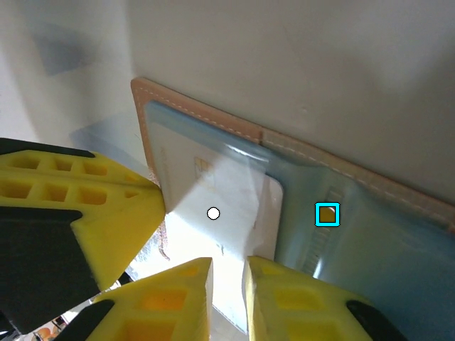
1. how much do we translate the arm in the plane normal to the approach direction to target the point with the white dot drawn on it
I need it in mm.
Left 6 millimeters / up 13 millimeters
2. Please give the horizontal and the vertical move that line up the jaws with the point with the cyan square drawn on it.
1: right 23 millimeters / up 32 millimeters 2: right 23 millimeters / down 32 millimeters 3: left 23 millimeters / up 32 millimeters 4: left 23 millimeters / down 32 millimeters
1
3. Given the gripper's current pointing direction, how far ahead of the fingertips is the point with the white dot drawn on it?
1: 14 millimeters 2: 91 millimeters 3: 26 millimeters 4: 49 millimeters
1
